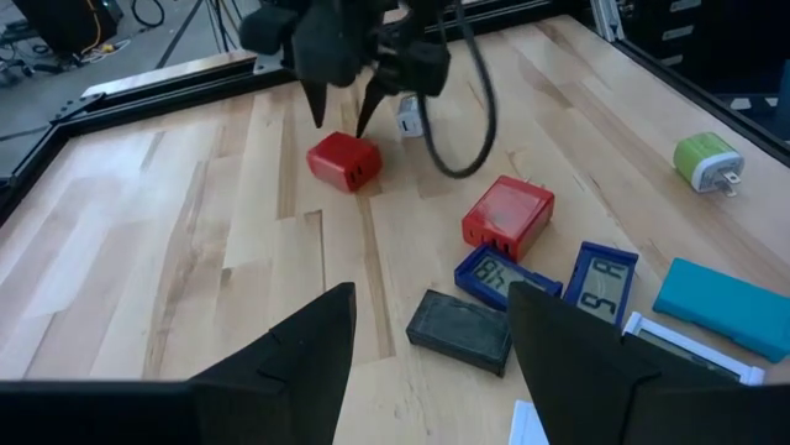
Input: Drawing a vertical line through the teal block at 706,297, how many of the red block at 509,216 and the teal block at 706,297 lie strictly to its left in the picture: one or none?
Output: one
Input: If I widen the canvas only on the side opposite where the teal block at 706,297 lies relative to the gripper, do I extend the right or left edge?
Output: left
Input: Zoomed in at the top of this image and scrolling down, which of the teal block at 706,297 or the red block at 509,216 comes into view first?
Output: the red block
